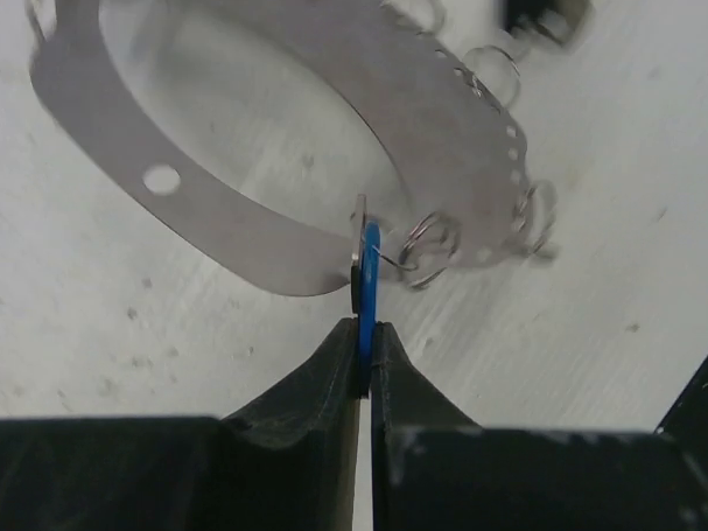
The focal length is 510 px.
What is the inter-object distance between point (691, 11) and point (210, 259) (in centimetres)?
22.8

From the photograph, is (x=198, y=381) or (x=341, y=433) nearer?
(x=341, y=433)

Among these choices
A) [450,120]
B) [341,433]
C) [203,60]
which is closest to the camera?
[341,433]

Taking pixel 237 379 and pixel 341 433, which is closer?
pixel 341 433

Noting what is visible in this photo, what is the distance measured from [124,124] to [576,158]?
0.614 ft

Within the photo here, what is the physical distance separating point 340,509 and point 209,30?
18.7cm

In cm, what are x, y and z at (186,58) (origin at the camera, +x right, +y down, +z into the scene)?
(-6.7, -8.2, 20.6)

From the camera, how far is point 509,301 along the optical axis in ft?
0.709

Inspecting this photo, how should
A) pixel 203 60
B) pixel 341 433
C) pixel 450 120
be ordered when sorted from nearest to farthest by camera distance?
pixel 341 433 → pixel 450 120 → pixel 203 60

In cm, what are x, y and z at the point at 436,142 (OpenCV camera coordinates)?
(3.1, -4.5, 18.5)

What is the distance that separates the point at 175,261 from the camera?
0.702ft

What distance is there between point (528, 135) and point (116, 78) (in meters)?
0.169

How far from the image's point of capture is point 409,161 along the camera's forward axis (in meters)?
0.187

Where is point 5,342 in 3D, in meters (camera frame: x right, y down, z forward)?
(-0.145, 0.032, 0.217)

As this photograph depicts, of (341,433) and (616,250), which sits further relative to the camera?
(616,250)

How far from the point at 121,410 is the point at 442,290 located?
5.78 inches

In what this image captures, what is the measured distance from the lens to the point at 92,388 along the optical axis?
0.720 ft

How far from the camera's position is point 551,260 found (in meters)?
0.214

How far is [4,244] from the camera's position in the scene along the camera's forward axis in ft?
0.699

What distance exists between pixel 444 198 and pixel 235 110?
0.303 feet

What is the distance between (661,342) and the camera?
21.9 cm

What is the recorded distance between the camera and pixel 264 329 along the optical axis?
8.54 inches

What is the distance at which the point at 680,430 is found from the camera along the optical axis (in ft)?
0.725
